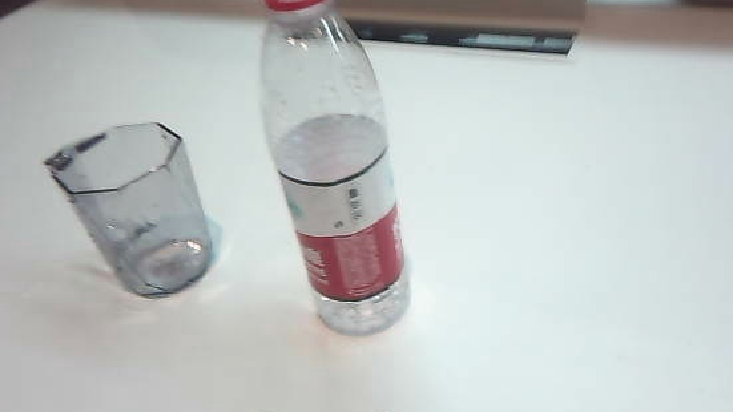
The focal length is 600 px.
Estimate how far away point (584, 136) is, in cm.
51.4
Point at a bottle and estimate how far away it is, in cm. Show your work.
Position in the image: (321, 101)
Endpoints: (271, 152), (384, 130)
Size in the image = √((384 - 271)² + (152 - 130)²) = 115 px
True size ≈ 5.8 cm
Depth = focal length · true size / size in the image = 600 · 5.8 / 115 = 30.3 cm
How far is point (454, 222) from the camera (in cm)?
45.1
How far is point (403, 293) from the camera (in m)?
0.382
